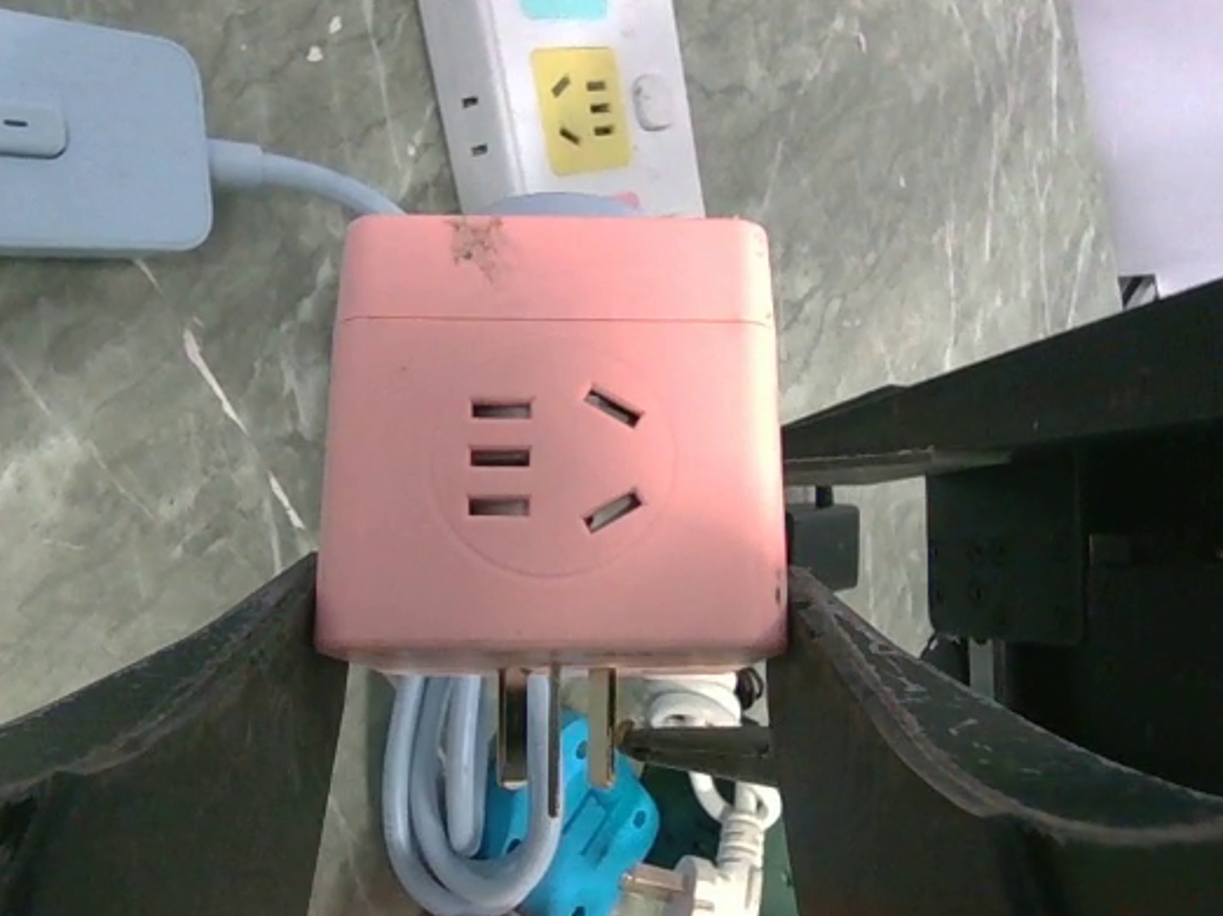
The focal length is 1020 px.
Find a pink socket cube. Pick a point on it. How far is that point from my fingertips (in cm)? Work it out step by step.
Where the fingertips would meet: pixel (564, 580), depth ≈ 14.9 cm
Pink socket cube: pixel (549, 514), depth ≈ 12.0 cm
Ahead = object depth - fingertip depth = 12.0 - 14.9 = -2.9 cm
Right of the fingertips ≈ -0.1 cm
Down from the fingertips ≈ -1.1 cm
Distance = √(ahead² + right² + down²) = √((-2.9)² + (-0.1)² + (-1.1)²) = 3.1 cm
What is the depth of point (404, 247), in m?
0.12
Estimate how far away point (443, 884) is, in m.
0.28
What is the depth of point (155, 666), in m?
0.10
